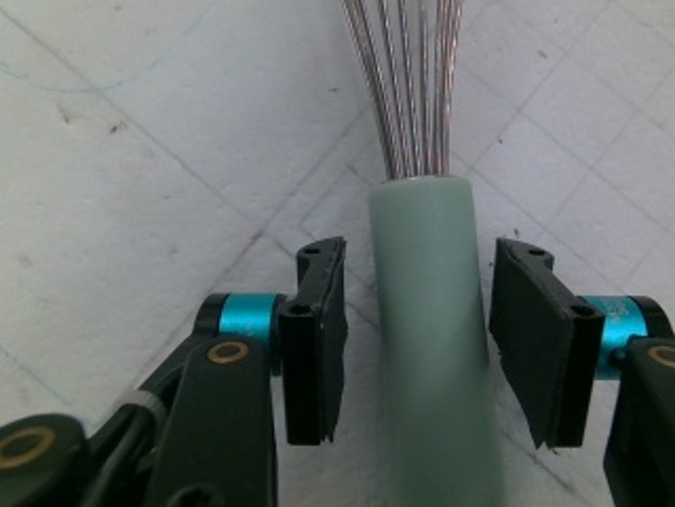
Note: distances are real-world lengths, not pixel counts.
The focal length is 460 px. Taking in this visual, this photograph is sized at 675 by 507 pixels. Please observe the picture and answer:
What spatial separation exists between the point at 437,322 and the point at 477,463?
0.082 feet

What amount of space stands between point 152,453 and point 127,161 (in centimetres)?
8.3

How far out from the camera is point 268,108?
120 millimetres

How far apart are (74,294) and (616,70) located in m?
0.150

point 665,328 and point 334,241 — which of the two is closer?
point 665,328

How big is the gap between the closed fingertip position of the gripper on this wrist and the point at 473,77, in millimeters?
55

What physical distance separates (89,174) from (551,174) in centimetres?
11.8

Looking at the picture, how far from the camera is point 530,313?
0.075 m

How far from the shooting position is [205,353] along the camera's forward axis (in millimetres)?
70

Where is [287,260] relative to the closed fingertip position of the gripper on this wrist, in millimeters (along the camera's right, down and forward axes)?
(-31, -6, 4)

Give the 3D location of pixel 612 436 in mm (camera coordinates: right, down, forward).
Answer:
(42, 28, 67)

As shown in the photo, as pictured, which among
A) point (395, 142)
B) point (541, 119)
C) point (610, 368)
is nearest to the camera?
point (610, 368)

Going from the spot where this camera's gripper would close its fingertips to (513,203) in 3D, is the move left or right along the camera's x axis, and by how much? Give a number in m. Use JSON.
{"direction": "right", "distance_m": 0.025}

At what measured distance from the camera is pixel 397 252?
80 millimetres

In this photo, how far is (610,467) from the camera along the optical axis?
0.220 feet

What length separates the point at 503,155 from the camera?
0.113 metres

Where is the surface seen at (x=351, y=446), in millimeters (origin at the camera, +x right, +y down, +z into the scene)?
(3, 47, 111)

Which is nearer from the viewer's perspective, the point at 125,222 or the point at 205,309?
the point at 205,309

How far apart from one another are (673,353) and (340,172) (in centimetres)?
8.0

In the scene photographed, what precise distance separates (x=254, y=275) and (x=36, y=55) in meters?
0.083

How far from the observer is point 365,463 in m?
0.111

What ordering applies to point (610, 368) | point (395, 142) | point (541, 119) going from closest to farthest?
point (610, 368) < point (395, 142) < point (541, 119)

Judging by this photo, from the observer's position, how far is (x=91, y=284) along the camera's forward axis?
0.121m

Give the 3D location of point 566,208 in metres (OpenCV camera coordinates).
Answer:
(0.057, -0.011, 0.110)

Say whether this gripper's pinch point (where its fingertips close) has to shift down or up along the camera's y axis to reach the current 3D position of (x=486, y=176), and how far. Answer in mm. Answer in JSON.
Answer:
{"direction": "up", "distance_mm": 27}

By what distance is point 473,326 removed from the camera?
79 millimetres
